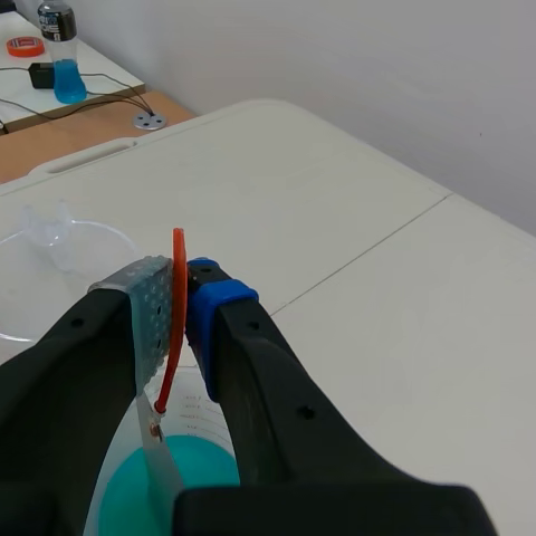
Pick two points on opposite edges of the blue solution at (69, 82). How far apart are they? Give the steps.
Physical size: about 9.0 cm
Edges: (69, 59), (69, 103)
Apparent size = 103 - 59 = 44 px
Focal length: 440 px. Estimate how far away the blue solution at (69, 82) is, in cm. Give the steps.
Distance from the camera = focal length * physical size / apparent size = 440 * 9.0 / 44 = 90.0 cm
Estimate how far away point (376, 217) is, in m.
0.424
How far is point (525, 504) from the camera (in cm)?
25.1
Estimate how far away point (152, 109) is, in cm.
98.8
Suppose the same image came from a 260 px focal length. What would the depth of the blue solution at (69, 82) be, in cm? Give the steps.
Distance from the camera = focal length * physical size / apparent size = 260 * 9.0 / 44 = 53.2 cm
